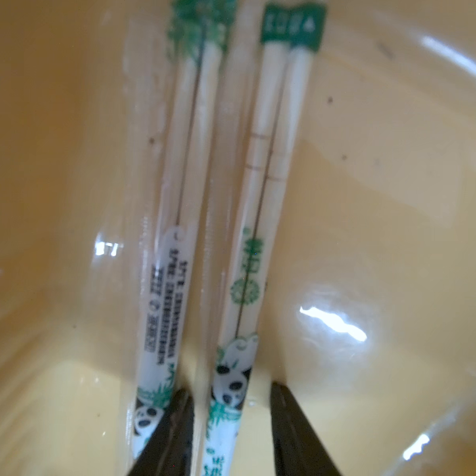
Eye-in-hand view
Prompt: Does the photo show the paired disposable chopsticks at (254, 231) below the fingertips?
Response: No.

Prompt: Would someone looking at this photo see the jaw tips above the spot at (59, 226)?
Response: No.

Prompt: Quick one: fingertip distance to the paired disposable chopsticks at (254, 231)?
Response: 5.8 centimeters.

